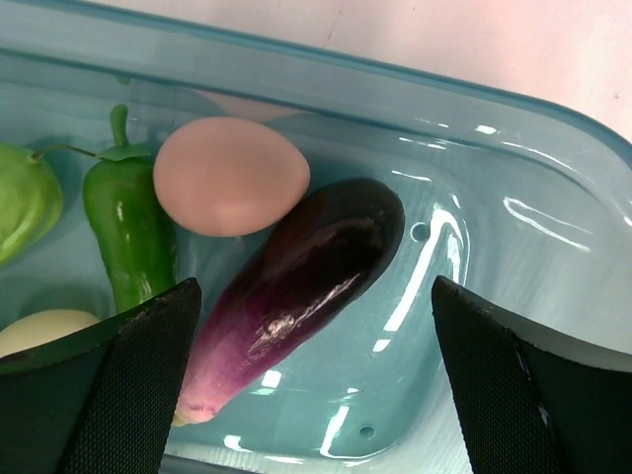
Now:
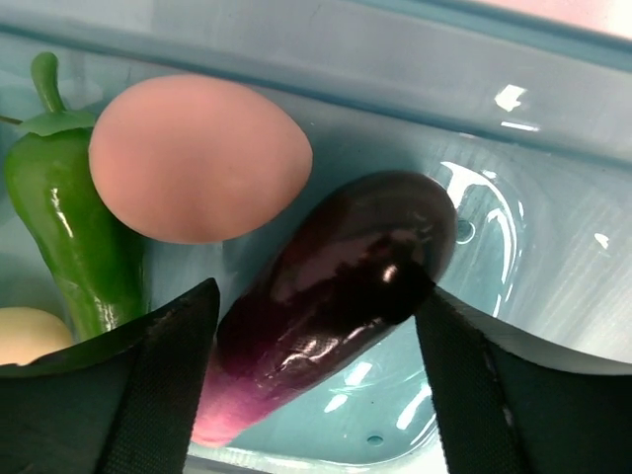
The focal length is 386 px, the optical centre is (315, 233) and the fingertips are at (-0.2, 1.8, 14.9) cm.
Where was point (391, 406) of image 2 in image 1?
[379, 395]
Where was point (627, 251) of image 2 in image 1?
[554, 238]
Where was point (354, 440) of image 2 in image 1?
[347, 433]
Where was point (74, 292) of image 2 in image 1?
[124, 283]
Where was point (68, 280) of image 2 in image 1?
[122, 272]
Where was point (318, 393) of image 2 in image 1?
[314, 385]
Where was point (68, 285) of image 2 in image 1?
[121, 277]
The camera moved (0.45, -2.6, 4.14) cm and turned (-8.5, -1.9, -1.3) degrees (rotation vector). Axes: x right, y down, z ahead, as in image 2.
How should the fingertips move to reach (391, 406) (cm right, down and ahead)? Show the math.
Same point in image 1: (379, 395)
Lens distortion: small
Without the rotation = (379, 395) rotated by (8.5, 1.9, 1.3) degrees = (386, 333)
Parallax in y = 333 - 406 = -73 px
Pixels from centre = 333 - 233 = 100 px
Depth = (focal length * move down - pixels from centre * move ahead) / parallax = (386 * (-2.6) - 100 * 4.14) / (-73) = (-1003.6 - 414) / (-73) = -1417.6 / (-73) = 19.4 cm
Right of the camera ≈ 3.9 cm
Down from the camera ≈ 8.8 cm
Offset = (right, down, depth) - fingertips = (3.9, 8.8, 19.4) - (-0.2, 1.8, 14.9) = (4.1, 7.0, 4.5) cm
Between the fingers? no
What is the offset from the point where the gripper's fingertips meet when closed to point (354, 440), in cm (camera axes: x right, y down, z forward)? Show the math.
Same point in image 1: (347, 433)
Lens distortion: small
Without the rotation = (347, 433) rotated by (8.5, 1.9, 1.3) degrees = (354, 366)
Parallax in y = 366 - 440 = -74 px
Pixels from centre = 366 - 233 = 133 px
Depth = (focal length * move down - pixels from centre * move ahead) / parallax = (386 * (-2.6) - 133 * 4.14) / (-74) = (-1003.6 - 550.62) / (-74) = -1554.22 / (-74) = 21.0 cm
Right of the camera ≈ 2.1 cm
Down from the camera ≈ 11.6 cm
Offset = (right, down, depth) - fingertips = (2.1, 11.6, 21.0) - (-0.2, 1.8, 14.9) = (2.3, 9.8, 6.1) cm
Between the fingers? no
